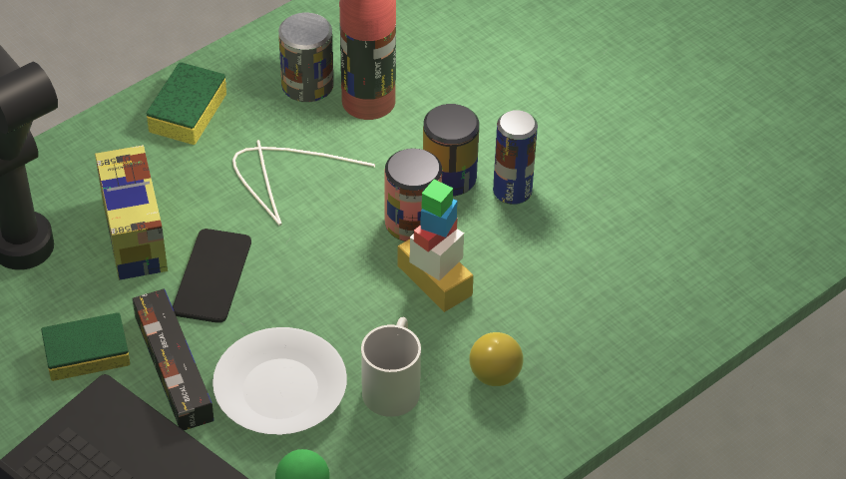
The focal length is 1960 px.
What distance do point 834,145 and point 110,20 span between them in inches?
71.69

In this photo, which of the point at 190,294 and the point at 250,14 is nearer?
the point at 190,294

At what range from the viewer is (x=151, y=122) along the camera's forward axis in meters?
2.69

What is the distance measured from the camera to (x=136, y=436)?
7.745 ft

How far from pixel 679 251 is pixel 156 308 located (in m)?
0.69

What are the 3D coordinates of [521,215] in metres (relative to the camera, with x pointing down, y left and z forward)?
(-0.033, -0.132, 2.621)

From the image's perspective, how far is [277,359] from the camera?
2450 millimetres

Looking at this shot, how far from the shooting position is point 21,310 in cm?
250.1

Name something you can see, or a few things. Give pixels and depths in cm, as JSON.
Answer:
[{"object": "box", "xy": [173, 359], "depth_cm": 240.5}]

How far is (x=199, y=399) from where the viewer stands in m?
2.37

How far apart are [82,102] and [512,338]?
1.71m

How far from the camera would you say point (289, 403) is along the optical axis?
2406 mm

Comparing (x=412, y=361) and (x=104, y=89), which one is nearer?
(x=412, y=361)

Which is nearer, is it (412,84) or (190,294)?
(190,294)

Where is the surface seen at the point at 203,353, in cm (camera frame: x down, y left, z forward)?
(14.4, 27.6, 246.0)

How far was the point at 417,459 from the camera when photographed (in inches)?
92.87

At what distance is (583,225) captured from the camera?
2.61m

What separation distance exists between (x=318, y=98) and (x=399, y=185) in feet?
0.98
